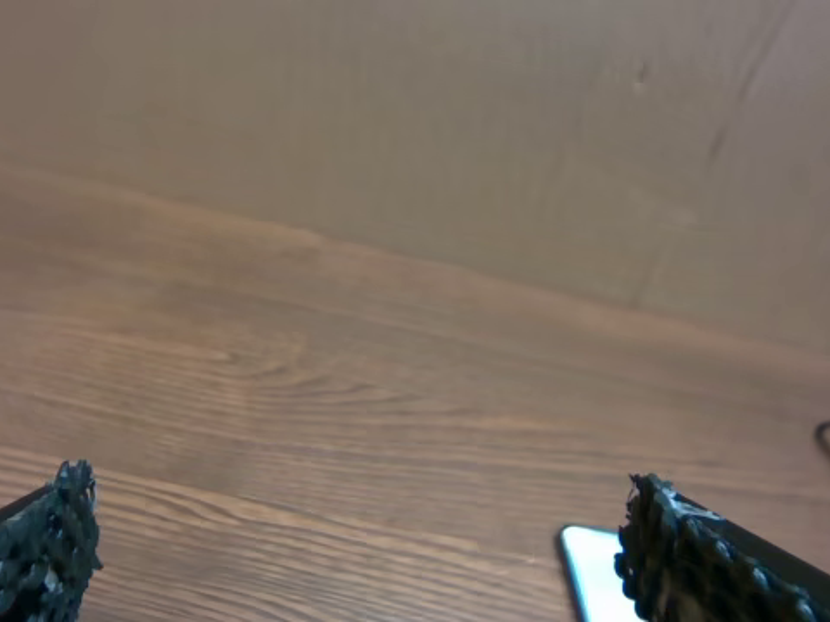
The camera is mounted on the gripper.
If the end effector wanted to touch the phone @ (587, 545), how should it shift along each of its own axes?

right: 12.2 centimeters, down: 18.2 centimeters, forward: 15.2 centimeters

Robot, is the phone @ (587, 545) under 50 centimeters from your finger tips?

yes

